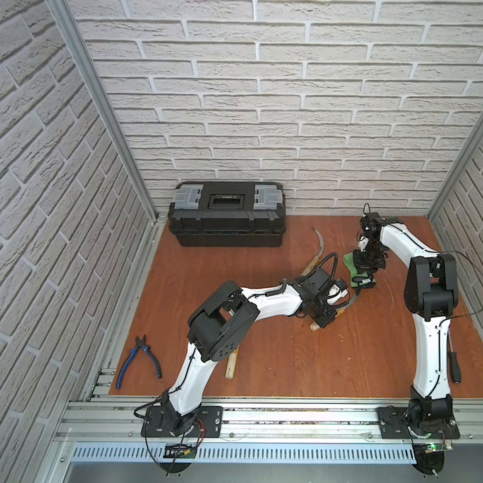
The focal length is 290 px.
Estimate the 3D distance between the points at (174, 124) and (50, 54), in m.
0.338
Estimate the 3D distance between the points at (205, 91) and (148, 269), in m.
0.643
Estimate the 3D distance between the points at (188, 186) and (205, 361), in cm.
72.4
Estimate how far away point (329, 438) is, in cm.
74.7
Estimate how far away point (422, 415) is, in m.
0.666
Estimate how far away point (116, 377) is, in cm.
82.3
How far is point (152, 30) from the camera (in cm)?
76.1
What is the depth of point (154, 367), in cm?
83.5
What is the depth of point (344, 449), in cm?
72.3
